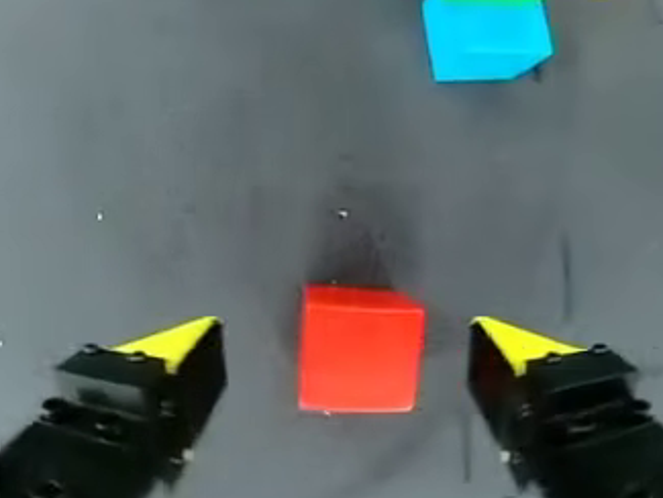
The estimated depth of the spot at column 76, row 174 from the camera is 126 mm.
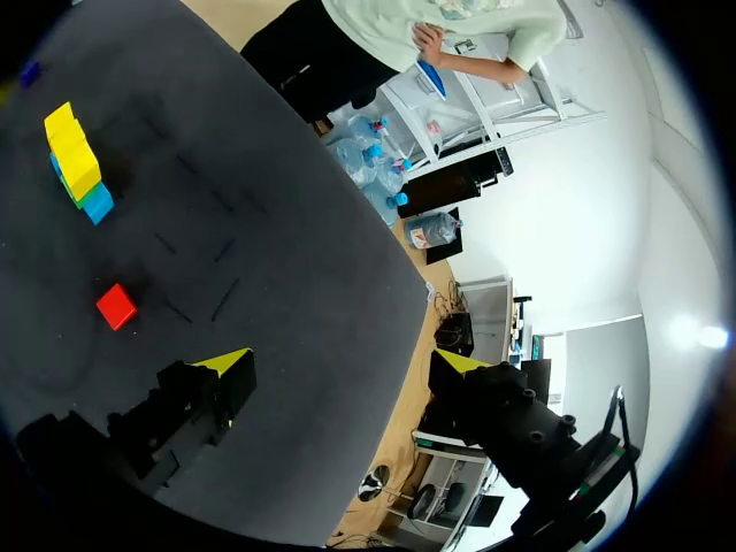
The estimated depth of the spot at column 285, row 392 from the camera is 271 mm.
